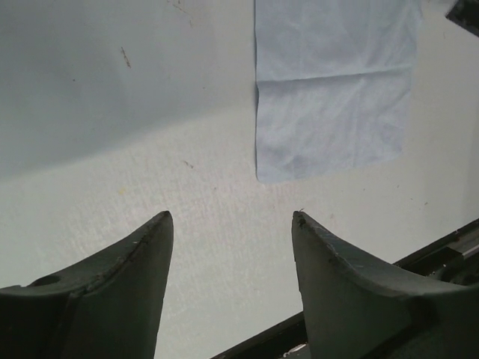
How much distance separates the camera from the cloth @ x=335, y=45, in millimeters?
218 millimetres.
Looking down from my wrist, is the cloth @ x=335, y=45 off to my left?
No.
